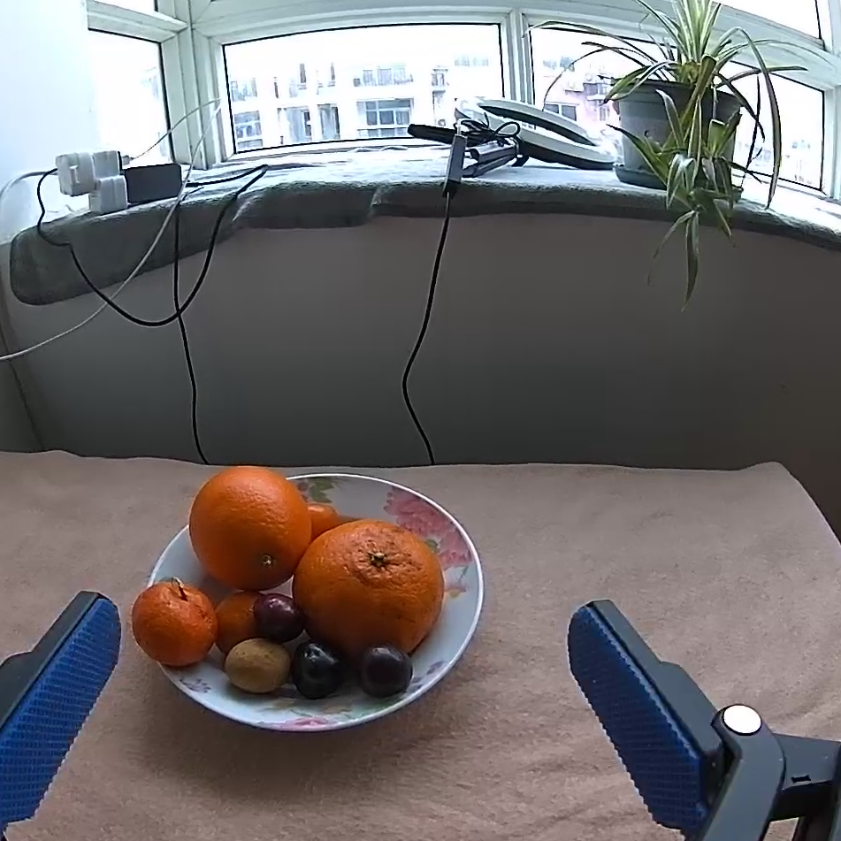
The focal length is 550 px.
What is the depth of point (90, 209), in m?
0.53
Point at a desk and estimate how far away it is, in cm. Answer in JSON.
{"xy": [603, 560], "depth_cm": 30.5}
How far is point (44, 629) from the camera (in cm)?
29.5
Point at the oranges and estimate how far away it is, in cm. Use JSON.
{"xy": [251, 527], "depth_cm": 25.9}
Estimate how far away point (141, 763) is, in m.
0.22
